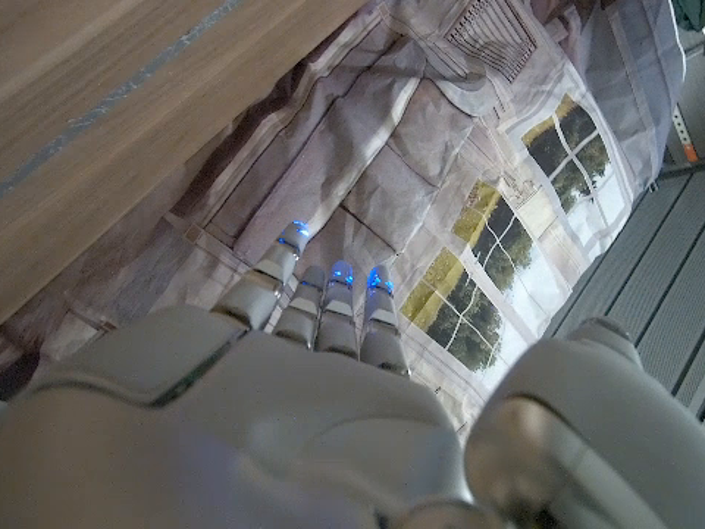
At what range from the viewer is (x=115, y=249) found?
530mm

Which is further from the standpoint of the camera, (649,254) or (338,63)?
(649,254)

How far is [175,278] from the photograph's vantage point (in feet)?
1.74

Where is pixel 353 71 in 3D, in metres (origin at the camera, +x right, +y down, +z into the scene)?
(0.004, -0.354, 0.665)

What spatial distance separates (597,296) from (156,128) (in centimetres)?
191.4

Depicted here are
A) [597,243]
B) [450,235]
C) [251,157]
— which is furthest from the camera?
[597,243]

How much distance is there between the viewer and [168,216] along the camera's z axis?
0.55 metres

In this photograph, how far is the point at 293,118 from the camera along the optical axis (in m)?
0.61

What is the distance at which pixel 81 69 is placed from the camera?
0.27 meters

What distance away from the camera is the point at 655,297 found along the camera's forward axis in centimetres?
138.4

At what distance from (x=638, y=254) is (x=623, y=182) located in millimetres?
1048

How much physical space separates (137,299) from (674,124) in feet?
8.07

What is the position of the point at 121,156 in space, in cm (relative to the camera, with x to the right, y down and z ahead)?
(-27.0, -11.7, 40.9)

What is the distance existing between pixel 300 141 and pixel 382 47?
0.909ft

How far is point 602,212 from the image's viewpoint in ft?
2.78

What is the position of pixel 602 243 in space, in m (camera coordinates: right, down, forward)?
(0.710, -0.056, 0.886)

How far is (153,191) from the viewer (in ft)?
1.80

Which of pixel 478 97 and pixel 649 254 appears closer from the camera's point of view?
pixel 478 97

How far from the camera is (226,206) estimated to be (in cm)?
55.5

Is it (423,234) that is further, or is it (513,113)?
(513,113)

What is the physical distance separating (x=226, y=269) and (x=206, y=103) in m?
0.22

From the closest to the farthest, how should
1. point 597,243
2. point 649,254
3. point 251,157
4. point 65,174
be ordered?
1. point 65,174
2. point 251,157
3. point 597,243
4. point 649,254

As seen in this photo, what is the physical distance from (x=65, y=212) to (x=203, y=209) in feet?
0.57
